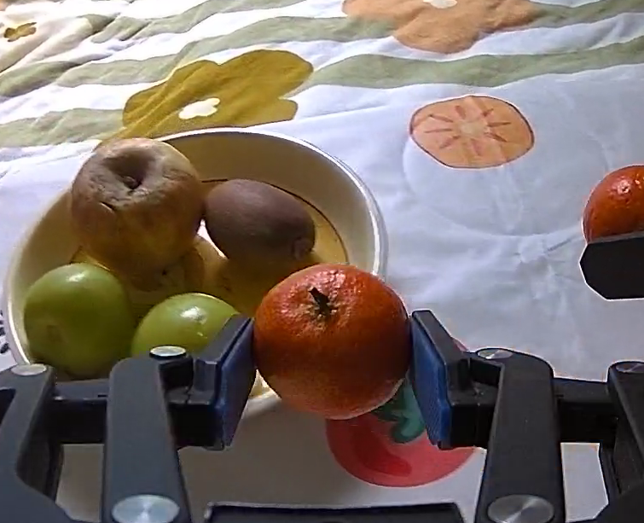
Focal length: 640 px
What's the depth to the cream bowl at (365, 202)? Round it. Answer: 32 cm
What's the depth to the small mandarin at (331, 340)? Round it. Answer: 14 cm
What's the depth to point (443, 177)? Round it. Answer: 38 cm
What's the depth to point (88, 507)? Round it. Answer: 25 cm
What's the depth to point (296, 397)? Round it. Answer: 14 cm
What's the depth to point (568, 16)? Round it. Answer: 85 cm
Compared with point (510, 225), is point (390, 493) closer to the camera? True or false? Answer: true
